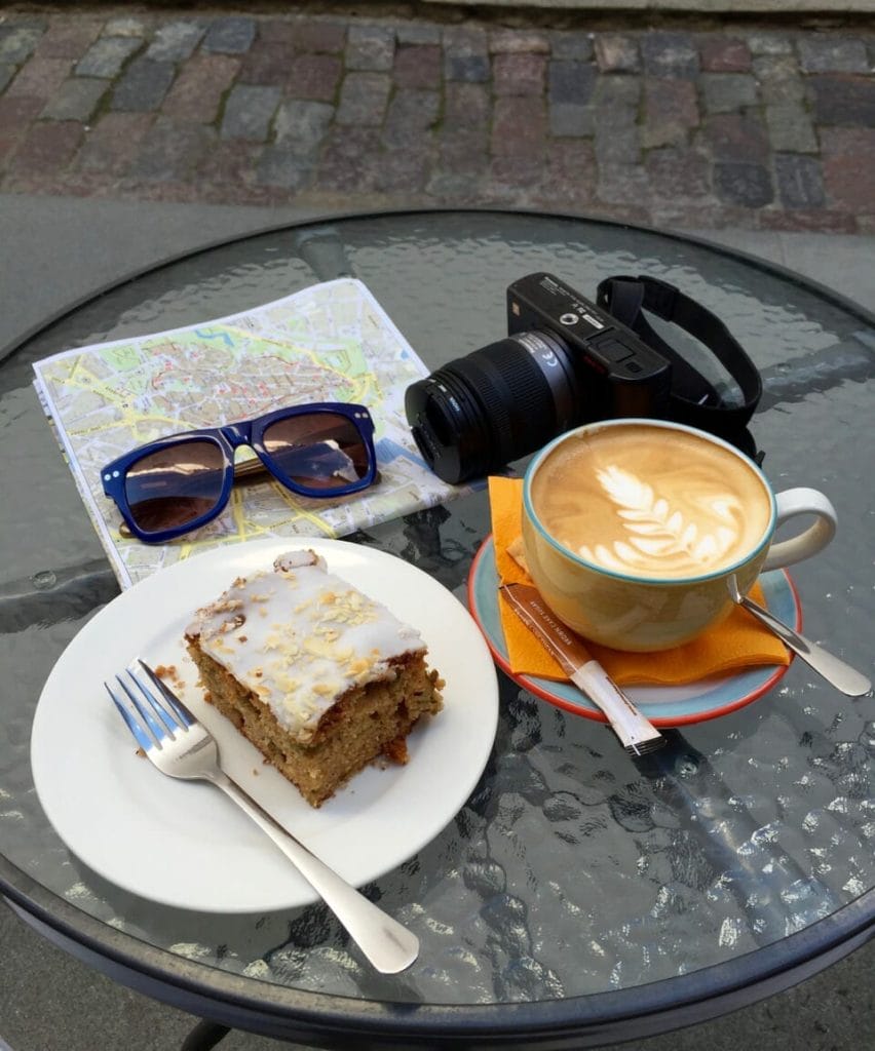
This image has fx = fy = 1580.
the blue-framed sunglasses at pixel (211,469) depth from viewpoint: 32.7in
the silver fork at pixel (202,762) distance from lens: 26.1in
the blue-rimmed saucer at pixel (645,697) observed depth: 27.2in
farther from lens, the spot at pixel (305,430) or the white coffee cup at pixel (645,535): The spot at pixel (305,430)
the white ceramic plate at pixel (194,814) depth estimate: 25.4in
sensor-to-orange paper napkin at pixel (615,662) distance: 27.6in
